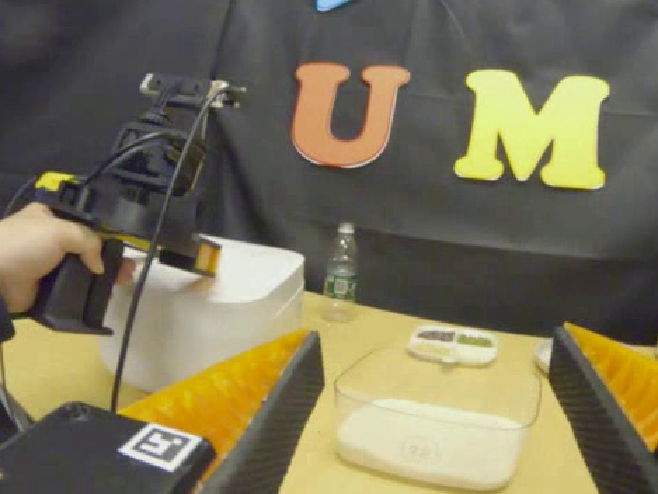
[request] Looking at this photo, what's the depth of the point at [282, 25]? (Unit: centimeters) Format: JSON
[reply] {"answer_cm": 117.8}
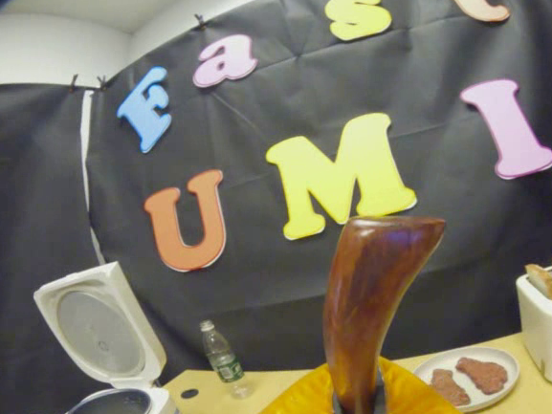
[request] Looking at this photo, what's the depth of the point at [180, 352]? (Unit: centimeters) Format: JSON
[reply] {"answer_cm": 91.3}
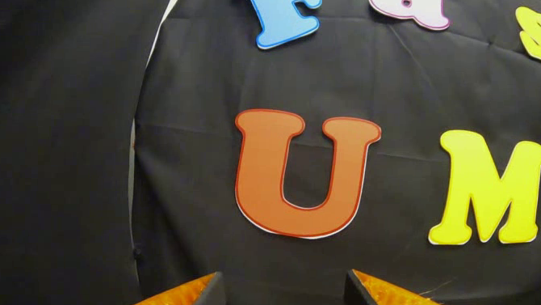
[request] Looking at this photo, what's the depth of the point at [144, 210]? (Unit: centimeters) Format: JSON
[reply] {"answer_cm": 57.7}
